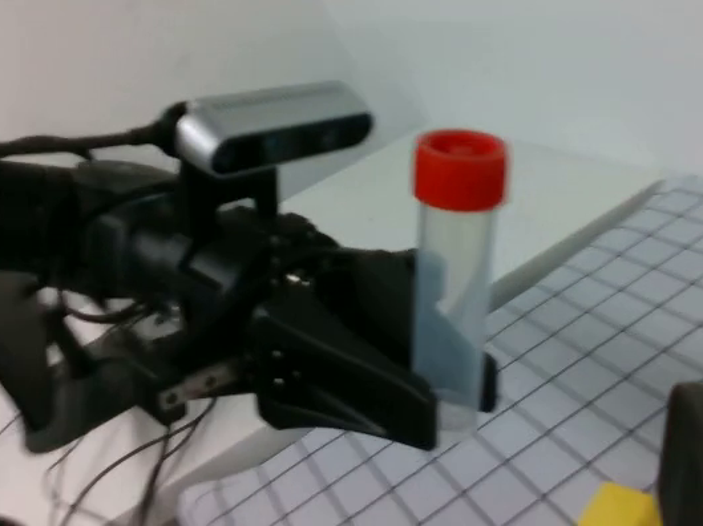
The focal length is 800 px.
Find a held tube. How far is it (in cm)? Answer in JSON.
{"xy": [456, 272], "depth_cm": 23.7}
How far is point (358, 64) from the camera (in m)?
1.464
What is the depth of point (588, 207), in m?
0.880
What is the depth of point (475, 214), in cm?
22.6
